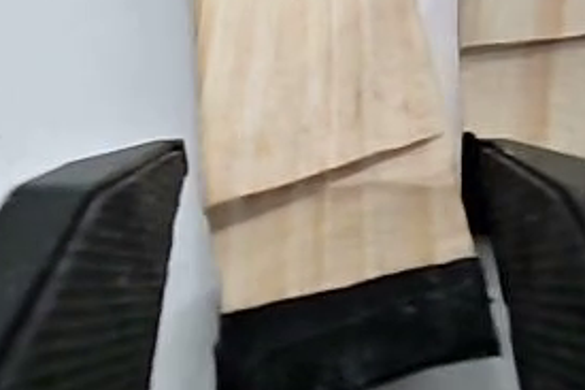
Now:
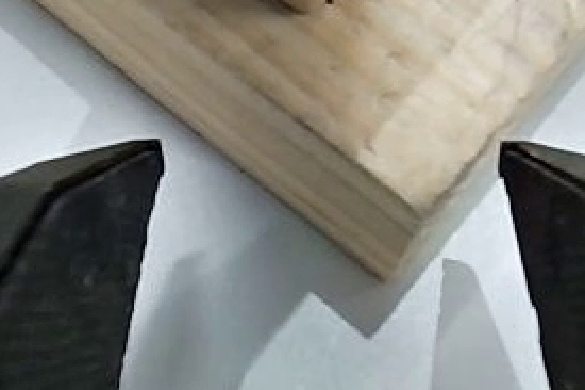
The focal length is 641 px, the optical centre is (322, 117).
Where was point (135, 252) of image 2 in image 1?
on the gripper
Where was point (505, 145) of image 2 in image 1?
on the gripper
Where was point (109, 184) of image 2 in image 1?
on the gripper
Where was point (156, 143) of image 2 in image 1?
on the gripper
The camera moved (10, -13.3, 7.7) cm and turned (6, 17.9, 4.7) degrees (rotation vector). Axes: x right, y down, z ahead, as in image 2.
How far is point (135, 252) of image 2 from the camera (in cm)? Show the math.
Match in image 1: it moves with the camera, so can't triangulate
Estimated depth ≈ 8.7 cm
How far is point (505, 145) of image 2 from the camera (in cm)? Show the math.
Match in image 1: it moves with the camera, so can't triangulate
Estimated depth ≈ 9.3 cm
